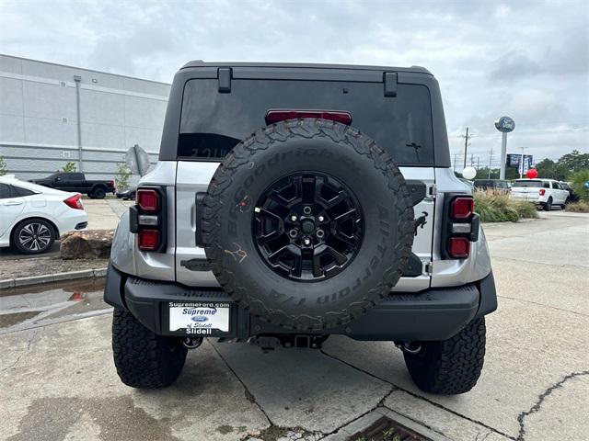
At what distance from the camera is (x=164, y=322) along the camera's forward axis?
215 centimetres

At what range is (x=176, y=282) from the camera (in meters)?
2.25

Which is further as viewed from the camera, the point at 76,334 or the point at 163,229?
the point at 76,334

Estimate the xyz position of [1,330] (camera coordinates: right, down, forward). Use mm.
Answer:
(-2756, 1034, 3854)

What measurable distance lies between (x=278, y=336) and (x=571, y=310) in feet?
13.6

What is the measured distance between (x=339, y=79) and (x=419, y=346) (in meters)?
1.72

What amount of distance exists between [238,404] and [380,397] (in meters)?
0.93

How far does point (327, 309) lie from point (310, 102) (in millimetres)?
1184

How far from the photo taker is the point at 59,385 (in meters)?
2.81

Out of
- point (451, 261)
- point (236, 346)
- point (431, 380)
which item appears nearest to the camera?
point (451, 261)

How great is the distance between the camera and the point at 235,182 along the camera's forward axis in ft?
6.15

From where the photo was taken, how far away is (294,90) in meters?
2.35

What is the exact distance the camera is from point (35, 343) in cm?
353

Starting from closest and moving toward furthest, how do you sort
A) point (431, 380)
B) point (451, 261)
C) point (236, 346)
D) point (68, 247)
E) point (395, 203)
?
point (395, 203)
point (451, 261)
point (431, 380)
point (236, 346)
point (68, 247)

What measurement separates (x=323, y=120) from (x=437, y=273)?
1041 millimetres

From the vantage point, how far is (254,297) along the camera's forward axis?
73.8 inches

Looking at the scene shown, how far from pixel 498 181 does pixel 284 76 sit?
21022mm

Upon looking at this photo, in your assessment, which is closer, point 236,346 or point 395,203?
point 395,203

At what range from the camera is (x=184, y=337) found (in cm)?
242

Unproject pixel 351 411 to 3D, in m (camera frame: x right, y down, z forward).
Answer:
(0.35, 1.19, 2.55)

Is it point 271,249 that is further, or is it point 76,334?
point 76,334

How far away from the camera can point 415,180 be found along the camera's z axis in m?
2.21

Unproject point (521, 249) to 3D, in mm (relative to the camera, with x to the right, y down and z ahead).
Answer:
(4952, 633, 8945)
